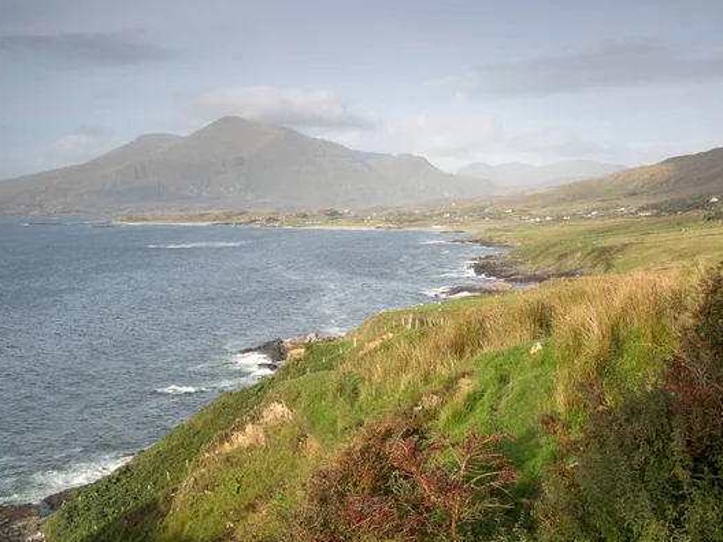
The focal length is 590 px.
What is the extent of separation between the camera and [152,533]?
19.5 meters

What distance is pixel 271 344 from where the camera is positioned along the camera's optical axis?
58388 millimetres

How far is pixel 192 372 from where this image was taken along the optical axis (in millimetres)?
52068

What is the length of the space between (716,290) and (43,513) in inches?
1254

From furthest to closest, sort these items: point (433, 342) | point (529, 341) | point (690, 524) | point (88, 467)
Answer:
point (88, 467)
point (433, 342)
point (529, 341)
point (690, 524)

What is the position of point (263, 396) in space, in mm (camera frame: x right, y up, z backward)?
(-4661, -5991, -28232)

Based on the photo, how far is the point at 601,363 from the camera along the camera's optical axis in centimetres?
1082

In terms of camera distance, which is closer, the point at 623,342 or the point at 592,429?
the point at 592,429

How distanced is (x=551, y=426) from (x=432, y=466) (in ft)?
6.73

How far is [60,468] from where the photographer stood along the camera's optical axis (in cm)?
3511

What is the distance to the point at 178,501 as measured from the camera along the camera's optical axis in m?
19.6

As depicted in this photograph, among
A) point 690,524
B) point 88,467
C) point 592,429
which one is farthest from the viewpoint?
point 88,467

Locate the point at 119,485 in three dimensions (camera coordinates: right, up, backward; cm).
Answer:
(-1101, -979, -2719)

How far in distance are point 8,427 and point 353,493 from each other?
139 feet

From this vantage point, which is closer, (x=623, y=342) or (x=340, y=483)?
(x=340, y=483)

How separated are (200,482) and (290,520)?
13.4m

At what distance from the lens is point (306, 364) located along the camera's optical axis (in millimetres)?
29910

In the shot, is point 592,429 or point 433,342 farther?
point 433,342

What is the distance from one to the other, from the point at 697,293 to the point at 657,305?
2211 millimetres

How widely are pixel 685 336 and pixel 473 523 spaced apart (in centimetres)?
414

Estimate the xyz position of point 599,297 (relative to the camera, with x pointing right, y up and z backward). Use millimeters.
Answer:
(5448, -617, -13324)

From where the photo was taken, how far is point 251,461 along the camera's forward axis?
18895 mm

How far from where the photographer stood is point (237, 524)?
16265 millimetres
